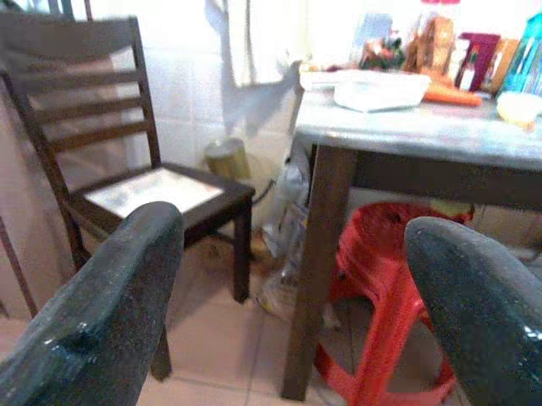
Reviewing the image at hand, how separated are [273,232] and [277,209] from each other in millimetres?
91

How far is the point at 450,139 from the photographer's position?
19.98 inches

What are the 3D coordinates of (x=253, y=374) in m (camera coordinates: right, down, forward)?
(-0.060, 0.464, 0.926)

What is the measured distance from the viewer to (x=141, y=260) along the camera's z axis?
0.070 m

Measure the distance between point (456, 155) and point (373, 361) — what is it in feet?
1.551

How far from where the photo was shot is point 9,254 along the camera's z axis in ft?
2.957

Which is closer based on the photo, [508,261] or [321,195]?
[508,261]

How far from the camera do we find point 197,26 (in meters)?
1.089

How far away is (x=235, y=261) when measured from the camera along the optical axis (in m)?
1.056

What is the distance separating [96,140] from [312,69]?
65.9 centimetres

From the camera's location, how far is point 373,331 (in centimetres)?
69.5

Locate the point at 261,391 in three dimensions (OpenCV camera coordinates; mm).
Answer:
(-38, 491, 891)

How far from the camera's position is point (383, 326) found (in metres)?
0.681

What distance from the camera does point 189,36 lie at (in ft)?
3.637

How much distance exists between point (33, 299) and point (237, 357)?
23.95 inches

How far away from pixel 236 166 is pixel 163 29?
1.650 ft

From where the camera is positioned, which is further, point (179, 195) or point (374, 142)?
point (179, 195)

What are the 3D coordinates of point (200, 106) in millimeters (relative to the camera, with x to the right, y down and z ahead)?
(-267, -342, 1216)

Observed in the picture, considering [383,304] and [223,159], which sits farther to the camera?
[223,159]

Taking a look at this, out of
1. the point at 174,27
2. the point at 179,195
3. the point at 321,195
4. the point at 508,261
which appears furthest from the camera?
the point at 174,27

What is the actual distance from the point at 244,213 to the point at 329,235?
1.321 feet

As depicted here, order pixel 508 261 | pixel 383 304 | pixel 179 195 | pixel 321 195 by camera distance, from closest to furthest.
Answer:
1. pixel 508 261
2. pixel 321 195
3. pixel 383 304
4. pixel 179 195

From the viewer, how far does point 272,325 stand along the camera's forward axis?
107.2 cm
